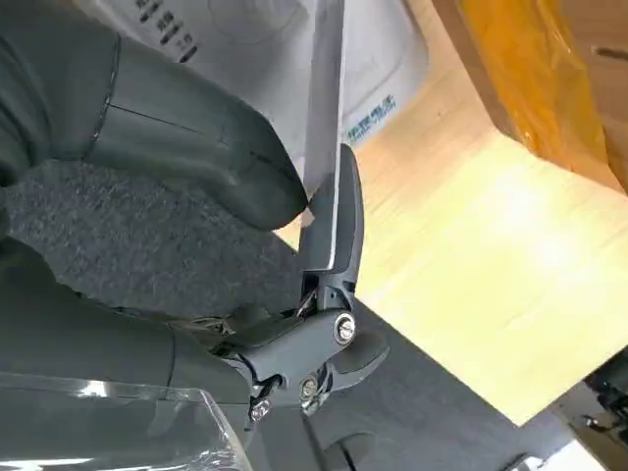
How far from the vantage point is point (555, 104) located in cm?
16.9

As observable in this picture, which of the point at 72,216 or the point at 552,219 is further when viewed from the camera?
the point at 72,216

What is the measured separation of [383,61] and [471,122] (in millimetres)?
91

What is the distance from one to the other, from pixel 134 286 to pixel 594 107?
1097mm

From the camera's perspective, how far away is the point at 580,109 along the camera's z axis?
0.159m

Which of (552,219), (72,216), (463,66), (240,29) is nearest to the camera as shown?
(240,29)

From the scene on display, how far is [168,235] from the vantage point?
40.96 inches

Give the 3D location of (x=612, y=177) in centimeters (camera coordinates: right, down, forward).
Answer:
(12.0, -2.4, 17.4)

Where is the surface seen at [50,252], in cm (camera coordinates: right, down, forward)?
(-60.3, 3.9, 94.5)

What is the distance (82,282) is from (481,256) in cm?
99.6

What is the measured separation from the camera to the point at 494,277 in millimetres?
319

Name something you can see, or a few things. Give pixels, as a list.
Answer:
- card (326,128)

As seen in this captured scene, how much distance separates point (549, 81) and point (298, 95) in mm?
95

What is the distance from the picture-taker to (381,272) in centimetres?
27.1

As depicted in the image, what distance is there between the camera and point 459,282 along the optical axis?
30.7 cm

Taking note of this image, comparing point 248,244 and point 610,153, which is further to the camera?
point 248,244

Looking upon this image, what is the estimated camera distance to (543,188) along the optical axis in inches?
11.20

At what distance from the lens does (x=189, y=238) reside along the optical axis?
1.071m
